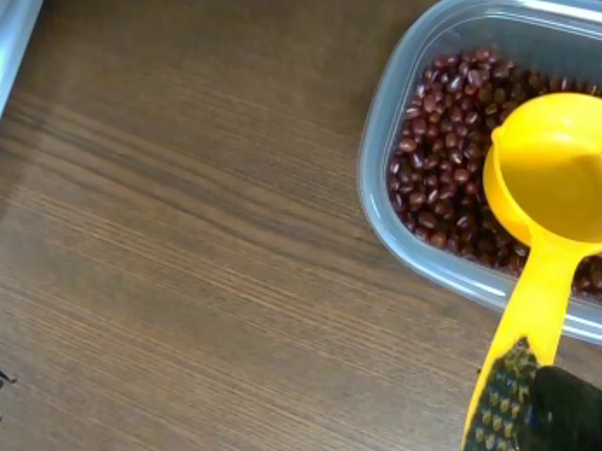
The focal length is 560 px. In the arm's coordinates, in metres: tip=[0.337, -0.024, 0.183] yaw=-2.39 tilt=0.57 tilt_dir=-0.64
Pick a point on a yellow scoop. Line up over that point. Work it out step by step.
Yellow scoop: pixel (580, 196)
Going straight down, the gripper lands at: (308, 304)
Gap right in the picture ≈ 0.114 m
Gap up in the picture ≈ 0.049 m
Picture right, in the arm's axes = (cos(yaw), sin(yaw)) = (cos(-2.39), sin(-2.39)) = (-0.731, -0.683)
Picture up, in the arm's axes = (-sin(yaw), cos(yaw)) = (0.683, -0.731)
Move = gap right × picture right + gap up × picture up = 0.114 × (-0.731, -0.683) + 0.049 × (0.683, -0.731) = (-0.050, -0.114) m
Target = tip + move = (0.337, -0.024) + (-0.050, -0.114) = (0.287, -0.138) m
Distance to move = √((-0.050)² + (-0.114)²) = 0.124 m
Already lined up (within 0.02 m)? 0.124 ≥ 0.02, so no
